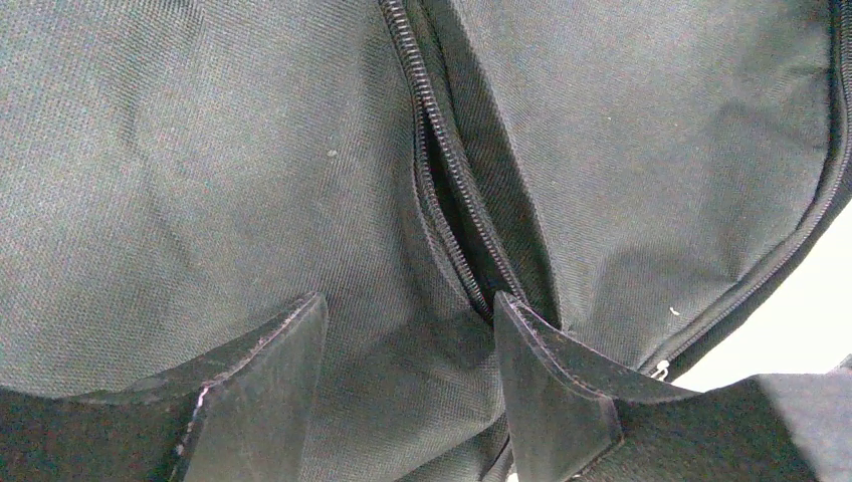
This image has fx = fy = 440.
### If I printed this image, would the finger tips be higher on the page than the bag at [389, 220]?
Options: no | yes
no

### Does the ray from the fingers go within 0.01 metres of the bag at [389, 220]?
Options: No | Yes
No

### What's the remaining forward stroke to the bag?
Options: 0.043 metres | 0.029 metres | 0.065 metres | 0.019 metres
0.019 metres

